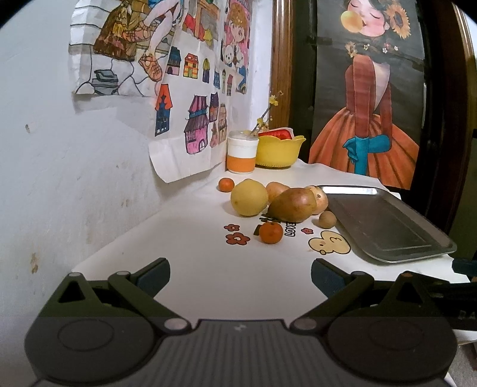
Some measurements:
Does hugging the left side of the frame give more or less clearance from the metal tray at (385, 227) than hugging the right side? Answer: more
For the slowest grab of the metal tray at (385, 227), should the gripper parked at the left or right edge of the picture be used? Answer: left
